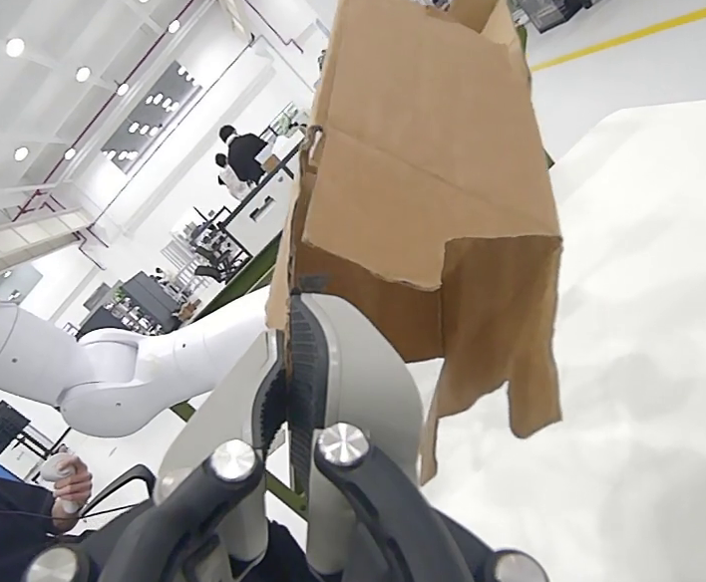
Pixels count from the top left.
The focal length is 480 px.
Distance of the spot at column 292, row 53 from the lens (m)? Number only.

6.24

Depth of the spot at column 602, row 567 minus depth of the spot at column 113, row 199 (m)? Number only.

-5.52

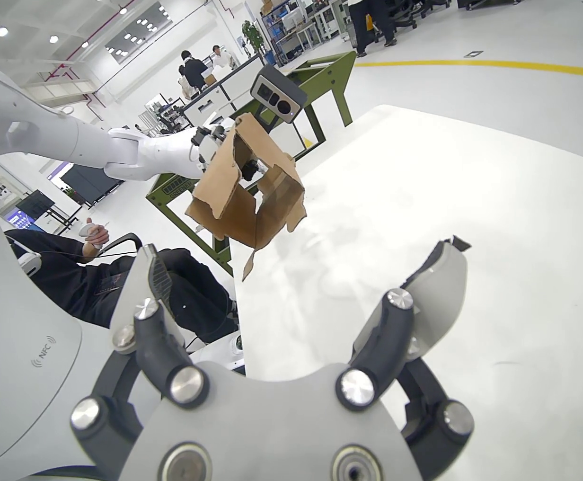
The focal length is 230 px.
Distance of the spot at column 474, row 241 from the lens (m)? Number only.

0.31

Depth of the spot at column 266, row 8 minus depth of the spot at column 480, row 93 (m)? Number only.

3.27

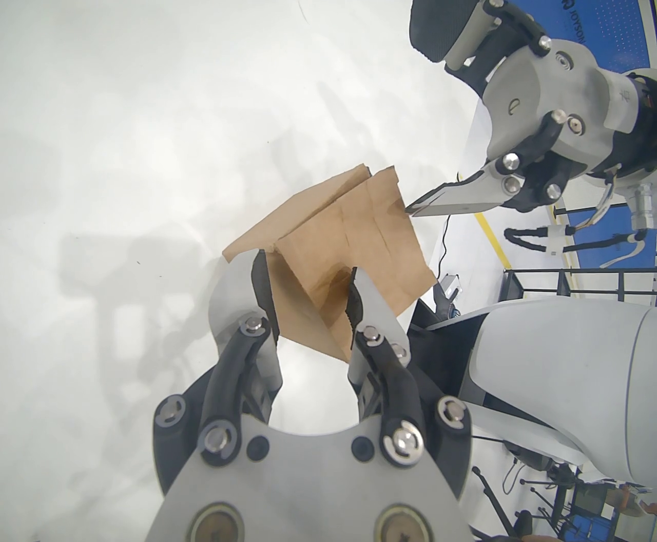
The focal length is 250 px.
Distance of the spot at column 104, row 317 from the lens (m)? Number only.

0.13

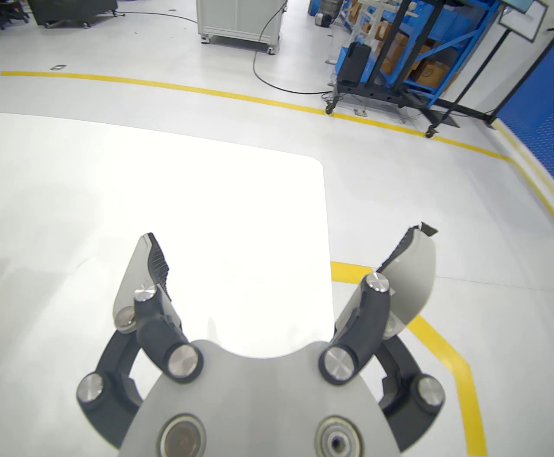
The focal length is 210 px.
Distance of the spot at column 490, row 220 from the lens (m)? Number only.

1.29

